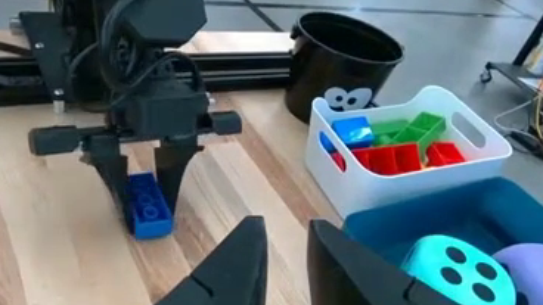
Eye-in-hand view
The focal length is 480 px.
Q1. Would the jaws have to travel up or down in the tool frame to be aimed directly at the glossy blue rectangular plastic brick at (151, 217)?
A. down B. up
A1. A

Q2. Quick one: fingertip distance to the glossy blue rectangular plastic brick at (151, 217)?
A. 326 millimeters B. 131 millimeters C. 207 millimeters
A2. A

